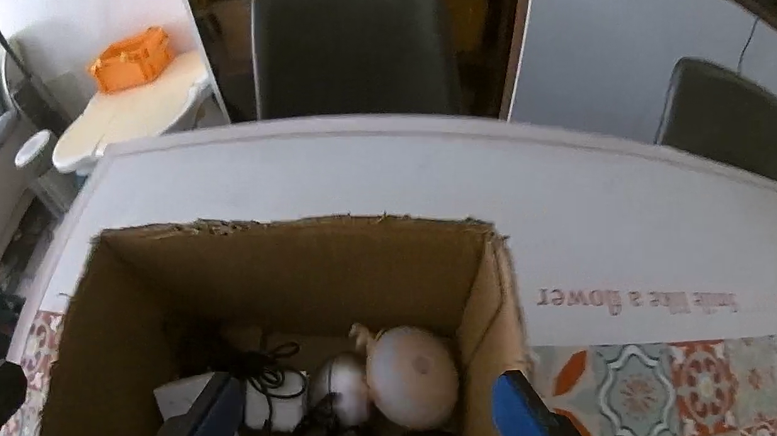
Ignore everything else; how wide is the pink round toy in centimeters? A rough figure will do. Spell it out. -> Six centimetres
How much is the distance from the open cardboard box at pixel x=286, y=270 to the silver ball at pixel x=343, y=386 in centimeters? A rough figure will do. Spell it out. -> Nine centimetres
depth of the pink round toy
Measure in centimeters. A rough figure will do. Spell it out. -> Twenty-four centimetres
